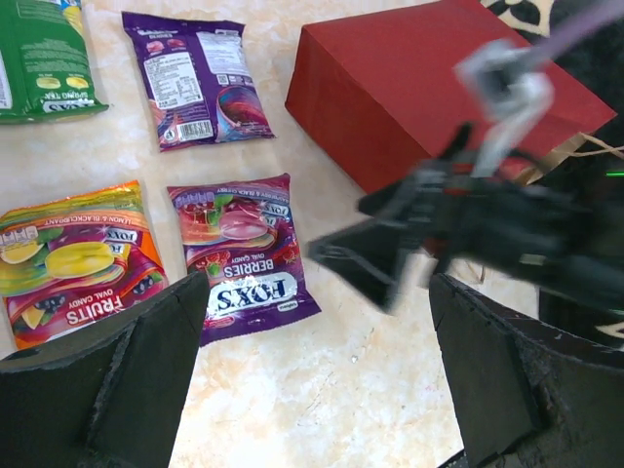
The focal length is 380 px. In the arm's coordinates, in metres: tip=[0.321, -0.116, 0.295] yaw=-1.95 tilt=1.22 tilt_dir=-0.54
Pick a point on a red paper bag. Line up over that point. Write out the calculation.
Red paper bag: pixel (377, 97)
Going straight down, the gripper lands at: (218, 329)
Gap right in the picture ≈ 0.114 m
Gap up in the picture ≈ 0.214 m
Picture right, in the arm's axes = (cos(yaw), sin(yaw)) = (cos(-1.95), sin(-1.95)) = (-0.370, -0.929)
Picture up, in the arm's axes = (-sin(yaw), cos(yaw)) = (0.929, -0.370)
Move = gap right · picture right + gap up · picture up = 0.114 · (-0.370, -0.929) + 0.214 · (0.929, -0.370) = (0.157, -0.185) m
New position = tip + move = (0.321, -0.116) + (0.157, -0.185) = (0.478, -0.301) m
Length of the move = √(0.157² + (-0.185)²) = 0.243 m
Lined up to begin with (within 0.02 m)? 0.243 ≥ 0.02, so no
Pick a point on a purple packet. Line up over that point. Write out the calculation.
Purple packet: pixel (205, 102)
Going straight down, the gripper lands at: (218, 329)
Gap right in the picture ≈ -0.039 m
Gap up in the picture ≈ 0.238 m
Picture right, in the arm's axes = (cos(yaw), sin(yaw)) = (cos(-1.95), sin(-1.95)) = (-0.370, -0.929)
Picture up, in the arm's axes = (-sin(yaw), cos(yaw)) = (0.929, -0.370)
Move = gap right · picture right + gap up · picture up = -0.039 · (-0.370, -0.929) + 0.238 · (0.929, -0.370) = (0.236, -0.052) m
New position = tip + move = (0.321, -0.116) + (0.236, -0.052) = (0.557, -0.168) m
Length of the move = √(0.236² + (-0.052)²) = 0.242 m
Lined up to begin with (within 0.02 m)? 0.242 ≥ 0.02, so no
